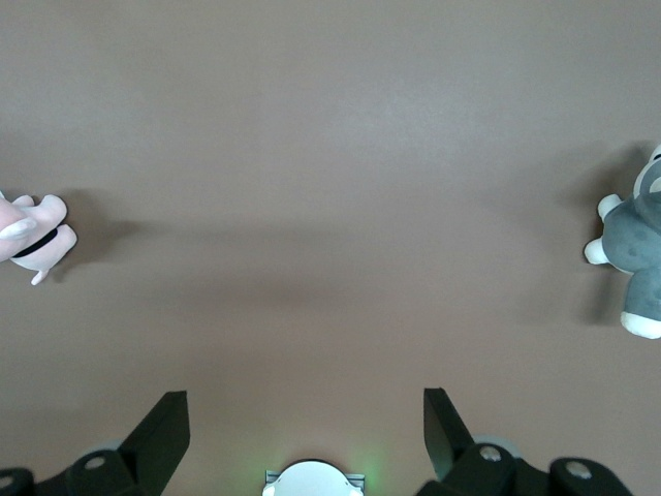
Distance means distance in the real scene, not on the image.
Input: Between the spot at pixel (282,455) and the spot at pixel (398,203), what's the distance?
Output: 509 mm
Input: What's the distance to the spot at pixel (398,203) from the camera position?
Output: 639 mm
Input: For my depth test, please say which of the spot at pixel (457,157) and the spot at pixel (132,426) is the farther object.
Output: the spot at pixel (132,426)
